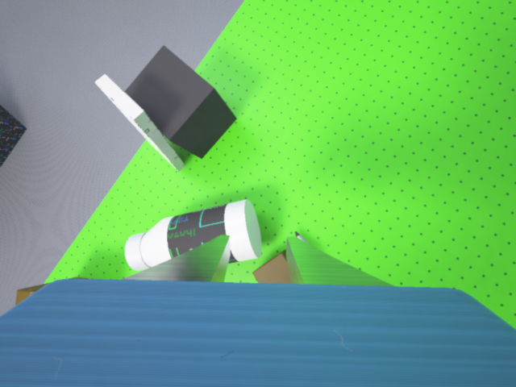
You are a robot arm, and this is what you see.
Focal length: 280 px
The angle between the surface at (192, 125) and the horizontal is 90 degrees.
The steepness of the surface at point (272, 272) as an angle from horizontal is 0 degrees.
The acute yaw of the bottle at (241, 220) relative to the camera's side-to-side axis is 12 degrees.
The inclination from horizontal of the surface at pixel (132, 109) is 14 degrees.
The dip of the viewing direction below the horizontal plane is 77 degrees.
